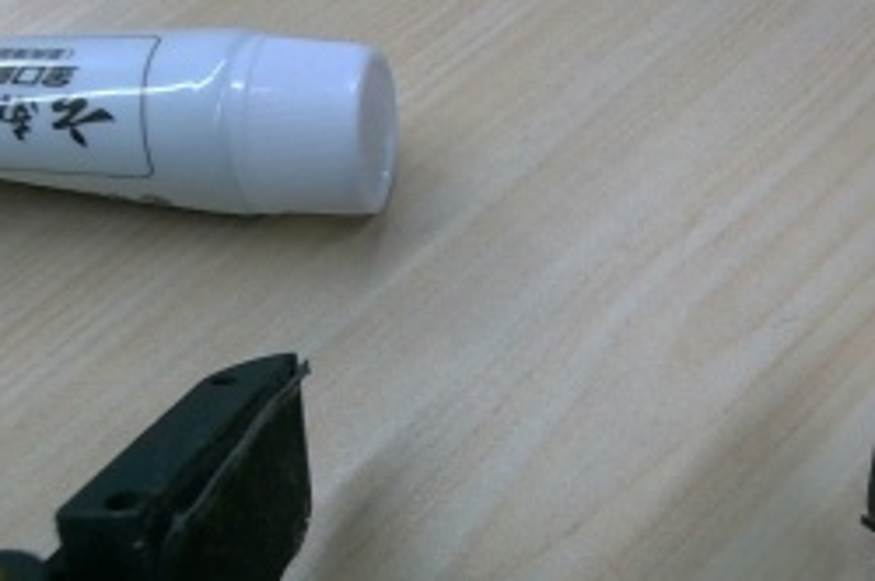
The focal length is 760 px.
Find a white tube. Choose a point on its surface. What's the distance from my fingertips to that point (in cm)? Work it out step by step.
Where the fingertips would meet: at (601, 382), depth ≈ 11.2 cm
White tube: at (236, 120), depth ≈ 11.2 cm
Forward = object depth - fingertip depth = 11.2 - 11.2 = 0.0 cm
Right of the fingertips ≈ -5.4 cm
Down from the fingertips ≈ -3.9 cm
Straight-line distance = √(forward² + right² + down²) = √(0.0² + (-5.4)² + (-3.9)²) = 6.7 cm
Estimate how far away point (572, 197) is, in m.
0.134
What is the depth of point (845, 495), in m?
0.111
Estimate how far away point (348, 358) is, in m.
0.122
